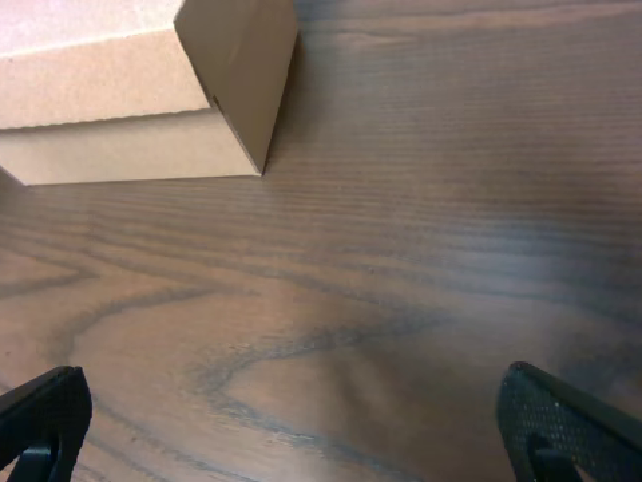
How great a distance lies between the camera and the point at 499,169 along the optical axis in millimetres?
219

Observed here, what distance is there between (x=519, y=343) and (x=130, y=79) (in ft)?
0.649

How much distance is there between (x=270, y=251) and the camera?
0.227 meters

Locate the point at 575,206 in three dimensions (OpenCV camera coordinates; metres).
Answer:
(0.113, -0.015, 0.200)

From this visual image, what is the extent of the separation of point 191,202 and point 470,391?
17.9cm

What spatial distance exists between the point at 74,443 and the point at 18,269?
0.751 ft

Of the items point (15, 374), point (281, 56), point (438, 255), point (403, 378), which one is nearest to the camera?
point (403, 378)

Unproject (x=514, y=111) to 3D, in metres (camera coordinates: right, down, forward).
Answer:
(0.101, -0.067, 0.233)

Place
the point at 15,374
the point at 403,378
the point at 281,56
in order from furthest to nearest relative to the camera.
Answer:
the point at 281,56, the point at 15,374, the point at 403,378

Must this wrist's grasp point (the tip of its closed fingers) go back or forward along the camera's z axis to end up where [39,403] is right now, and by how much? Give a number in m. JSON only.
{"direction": "back", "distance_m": 0.018}

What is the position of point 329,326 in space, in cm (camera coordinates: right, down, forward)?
(0.4, 3.9, 20.0)

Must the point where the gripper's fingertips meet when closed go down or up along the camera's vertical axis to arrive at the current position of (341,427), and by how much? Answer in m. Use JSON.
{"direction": "down", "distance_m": 0.042}

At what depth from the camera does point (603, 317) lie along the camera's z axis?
17.6cm

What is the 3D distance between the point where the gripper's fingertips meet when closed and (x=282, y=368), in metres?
0.104

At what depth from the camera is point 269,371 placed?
0.642ft

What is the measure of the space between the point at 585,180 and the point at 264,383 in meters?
0.173

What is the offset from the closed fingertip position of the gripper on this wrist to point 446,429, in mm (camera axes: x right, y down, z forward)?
(55, 37, 75)

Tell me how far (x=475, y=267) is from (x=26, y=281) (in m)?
0.261

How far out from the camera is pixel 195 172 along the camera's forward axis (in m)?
0.257

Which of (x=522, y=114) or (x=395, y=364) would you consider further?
(x=522, y=114)

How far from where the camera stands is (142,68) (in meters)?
0.180

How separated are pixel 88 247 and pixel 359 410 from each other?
7.48 inches

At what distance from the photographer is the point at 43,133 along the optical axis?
0.791ft

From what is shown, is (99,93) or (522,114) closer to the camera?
(99,93)

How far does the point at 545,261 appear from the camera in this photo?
192mm

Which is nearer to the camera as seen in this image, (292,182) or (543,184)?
(543,184)

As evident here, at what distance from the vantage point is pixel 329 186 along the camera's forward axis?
23.8cm
